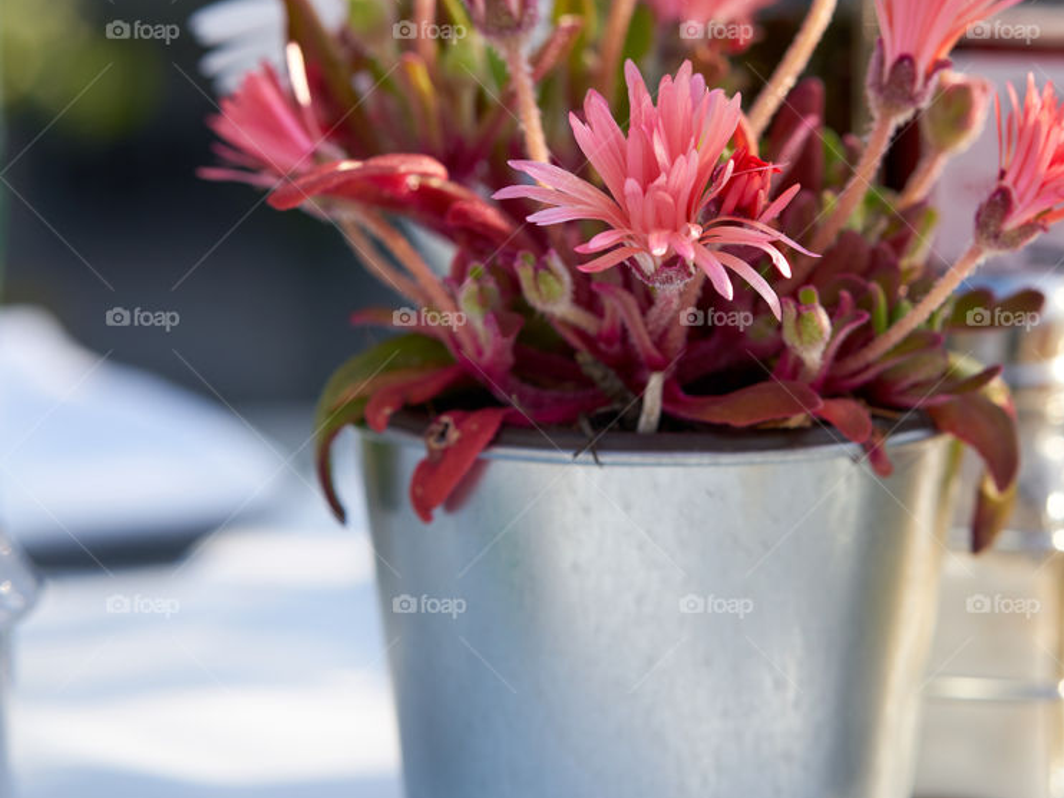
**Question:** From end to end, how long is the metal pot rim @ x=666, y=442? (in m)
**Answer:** 0.100 meters

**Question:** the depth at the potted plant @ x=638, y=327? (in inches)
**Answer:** 20.6 inches

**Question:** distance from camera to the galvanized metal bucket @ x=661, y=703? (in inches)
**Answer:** 21.4 inches

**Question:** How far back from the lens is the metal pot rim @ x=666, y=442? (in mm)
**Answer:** 532 millimeters

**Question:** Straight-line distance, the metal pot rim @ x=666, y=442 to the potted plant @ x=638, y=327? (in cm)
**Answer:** 2.2 centimeters

